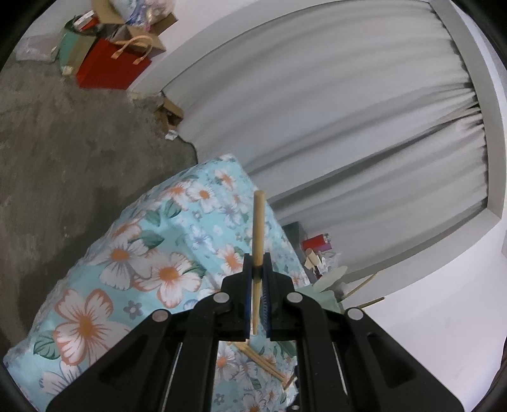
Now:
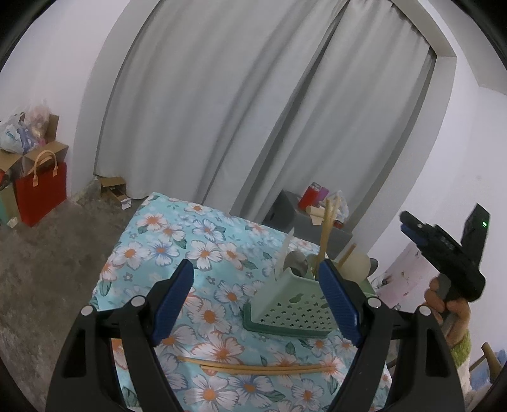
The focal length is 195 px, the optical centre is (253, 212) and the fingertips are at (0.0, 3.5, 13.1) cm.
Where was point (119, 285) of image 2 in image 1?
[188, 218]
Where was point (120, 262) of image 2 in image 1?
[194, 196]
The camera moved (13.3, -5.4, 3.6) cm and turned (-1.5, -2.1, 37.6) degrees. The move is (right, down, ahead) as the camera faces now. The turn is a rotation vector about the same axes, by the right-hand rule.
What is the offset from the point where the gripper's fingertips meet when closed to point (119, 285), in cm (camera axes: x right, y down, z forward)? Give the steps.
Same point in image 1: (188, 218)
Lens distortion: too large to triangulate
Depth by eye ~ 21.5 cm
Right of the camera ~ -19.1 cm
Down from the camera ~ 10.4 cm
From the fingertips = (right, down, depth) - fingertips = (-19.1, 10.4, 21.5) - (0.0, 3.5, 13.1) = (-19.1, 6.9, 8.4) cm
If I closed now, would that point be between the fingertips? no
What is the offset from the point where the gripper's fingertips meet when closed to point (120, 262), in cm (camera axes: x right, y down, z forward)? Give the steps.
Same point in image 1: (194, 196)
Lens distortion: too large to triangulate
Depth by eye ~ 24.9 cm
Right of the camera ~ -21.0 cm
Down from the camera ~ 7.9 cm
From the fingertips = (right, down, depth) - fingertips = (-21.0, 7.9, 24.9) - (0.0, 3.5, 13.1) = (-21.0, 4.4, 11.8) cm
If I closed now, would that point be between the fingertips? no
